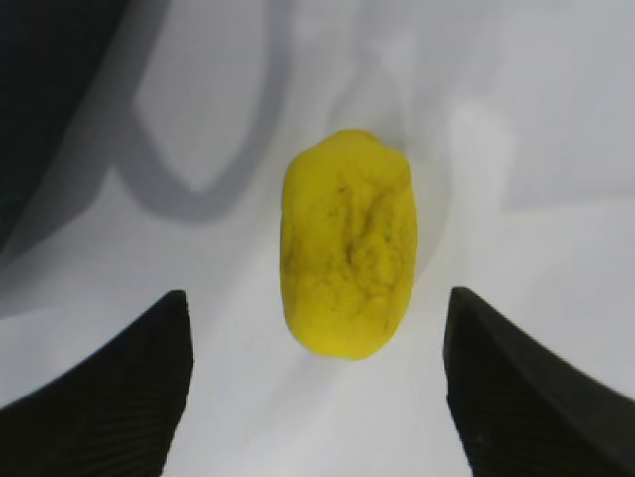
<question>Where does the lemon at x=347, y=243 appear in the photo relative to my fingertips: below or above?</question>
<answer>above</answer>
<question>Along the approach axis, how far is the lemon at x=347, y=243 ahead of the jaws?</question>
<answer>0.021 metres</answer>
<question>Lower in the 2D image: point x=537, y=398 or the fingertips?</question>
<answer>point x=537, y=398</answer>
